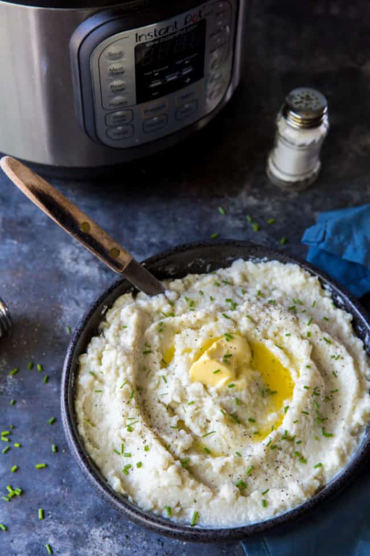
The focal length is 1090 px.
For the metal shaker cap seen at (305, 108), is its width over 0.6 inches?

Yes

Roughly how long would you say the pat of butter seen at (221, 361) is? No need to be exact.

2 inches

Please identify which of the pat of butter seen at (221, 361) and the glass salt shaker seen at (298, 139) is nearest the camera.

The pat of butter

please estimate depth for the digital display screen seen at (168, 60)
No need to be exact.

32 inches

how wide would u say the pat of butter seen at (221, 361) is
No need to be exact.

1 inch

What gripper opening do I need for the digital display screen seen at (168, 60)? No need to be exact.

3 inches

